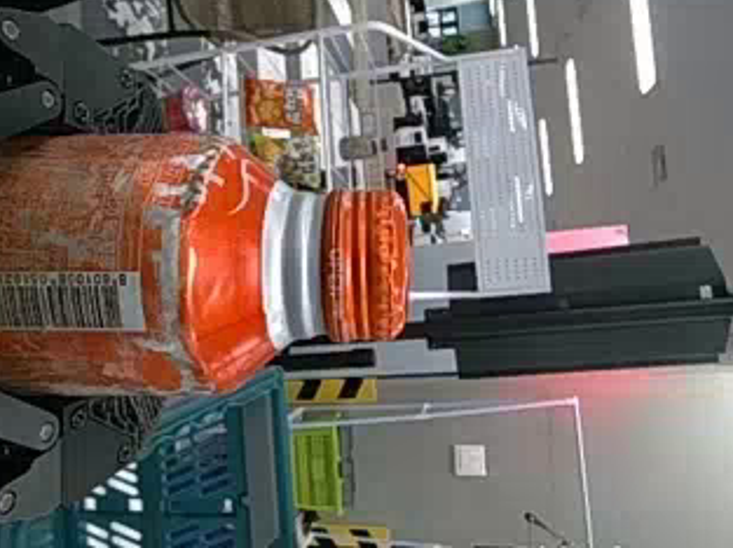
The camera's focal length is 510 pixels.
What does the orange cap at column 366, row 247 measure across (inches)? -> 0.9 in wide.
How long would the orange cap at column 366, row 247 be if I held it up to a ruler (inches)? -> Approximately 1.5 in.
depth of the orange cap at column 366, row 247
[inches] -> It's 5.0 in away.
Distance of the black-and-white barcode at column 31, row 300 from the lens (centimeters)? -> Approximately 11.3 cm.
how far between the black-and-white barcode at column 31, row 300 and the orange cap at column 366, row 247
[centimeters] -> The distance is about 7.8 cm.
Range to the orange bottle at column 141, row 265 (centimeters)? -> Around 10.9 cm.
